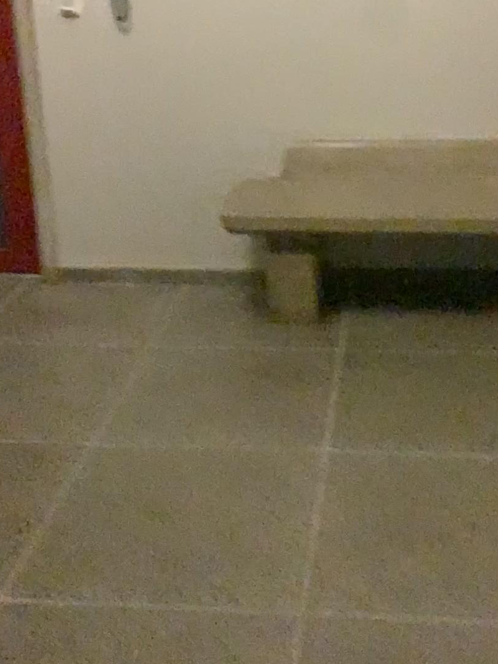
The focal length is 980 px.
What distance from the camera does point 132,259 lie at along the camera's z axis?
413cm

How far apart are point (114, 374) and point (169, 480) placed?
27.4 inches

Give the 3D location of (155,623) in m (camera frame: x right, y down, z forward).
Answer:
(-0.20, 0.62, 2.20)

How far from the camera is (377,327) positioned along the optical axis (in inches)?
141

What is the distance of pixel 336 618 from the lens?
2.17 metres

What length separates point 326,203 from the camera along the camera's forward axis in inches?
137

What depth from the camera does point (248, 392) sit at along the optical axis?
10.4 ft

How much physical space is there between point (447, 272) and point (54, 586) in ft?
6.71

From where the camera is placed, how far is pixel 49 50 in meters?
3.82

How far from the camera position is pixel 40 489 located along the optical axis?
2702 mm

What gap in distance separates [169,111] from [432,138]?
1047mm

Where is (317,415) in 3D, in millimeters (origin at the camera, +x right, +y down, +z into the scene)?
(208, 251, 3004)

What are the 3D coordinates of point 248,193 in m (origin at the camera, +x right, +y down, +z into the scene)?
(0.00, -0.51, 3.63)

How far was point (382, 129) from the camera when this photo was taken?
3.74m

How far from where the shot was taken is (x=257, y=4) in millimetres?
3630
